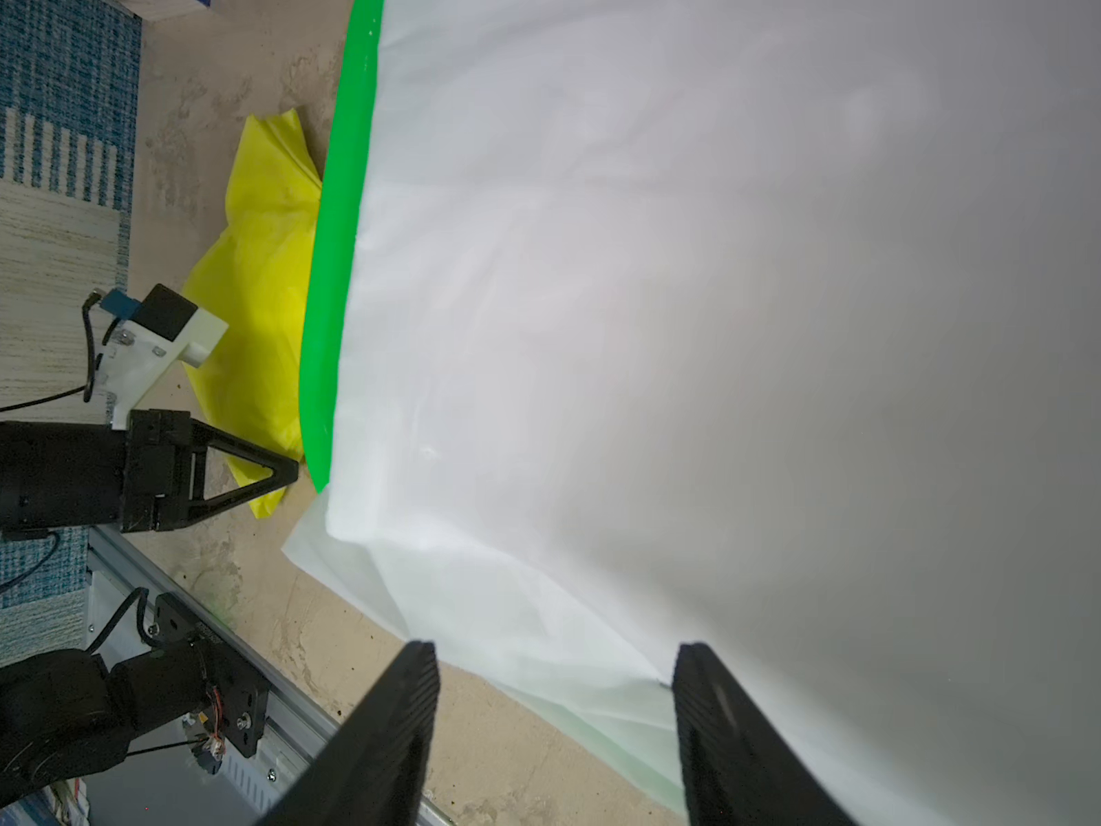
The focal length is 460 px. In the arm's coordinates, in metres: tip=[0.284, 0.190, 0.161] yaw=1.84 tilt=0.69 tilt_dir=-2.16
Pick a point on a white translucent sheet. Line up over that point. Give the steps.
White translucent sheet: at (689, 321)
Where the gripper would land: (613, 622)
Gap right in the image ~ 0.022 m
Gap up in the image ~ 0.071 m
Image right, in the arm's axes = (cos(yaw), sin(yaw)) = (cos(1.84), sin(1.84)) = (-0.266, 0.964)
Image up, in the arm's axes = (-sin(yaw), cos(yaw)) = (-0.964, -0.266)
Move = gap right * image right + gap up * image up = 0.022 * (-0.266, 0.964) + 0.071 * (-0.964, -0.266) = (-0.074, 0.002) m
Goal = tip + move = (0.284, 0.190) + (-0.074, 0.002) = (0.210, 0.192) m
Length of the move = sqrt((-0.074)**2 + 0.002**2) = 0.074 m
Lined up before moving (within 0.02 m)? 0.074 >= 0.02, so no
